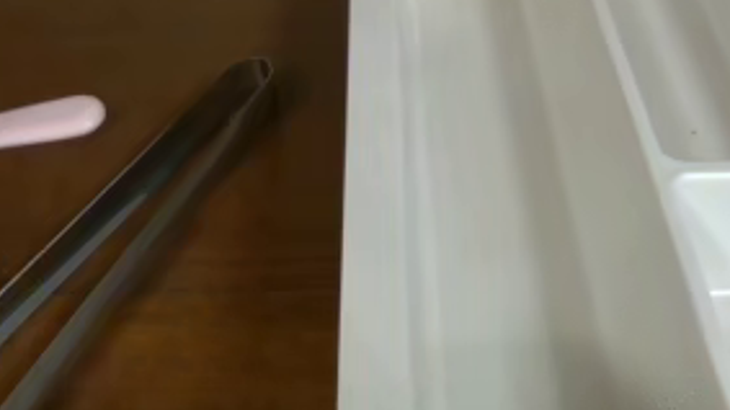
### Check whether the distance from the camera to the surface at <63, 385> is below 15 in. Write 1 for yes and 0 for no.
1

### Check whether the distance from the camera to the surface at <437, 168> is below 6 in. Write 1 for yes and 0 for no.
0

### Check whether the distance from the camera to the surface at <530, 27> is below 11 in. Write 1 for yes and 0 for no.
0

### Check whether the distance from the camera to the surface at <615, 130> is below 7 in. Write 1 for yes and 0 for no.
0

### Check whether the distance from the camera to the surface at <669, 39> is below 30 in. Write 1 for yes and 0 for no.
1

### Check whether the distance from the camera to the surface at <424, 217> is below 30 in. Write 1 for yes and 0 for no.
1

